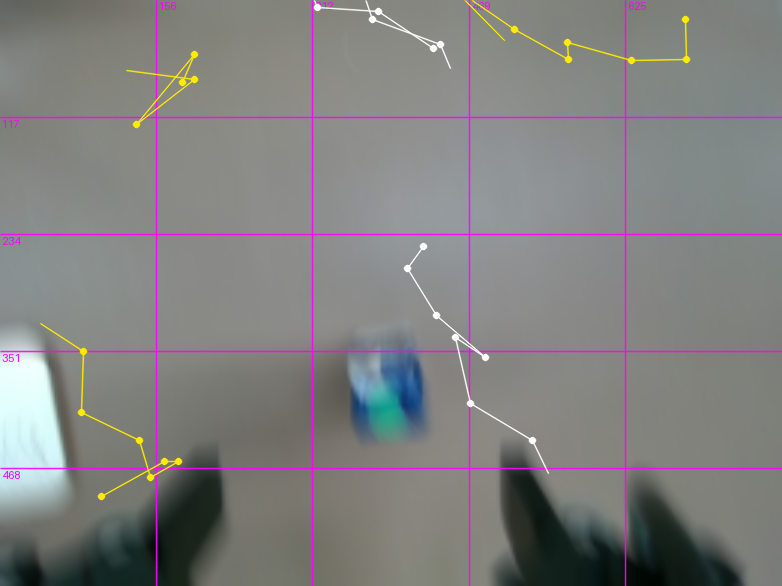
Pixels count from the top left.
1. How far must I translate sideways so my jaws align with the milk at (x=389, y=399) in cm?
1cm to the right, more or less.
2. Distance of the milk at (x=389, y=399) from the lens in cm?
Somewhere near 45cm.
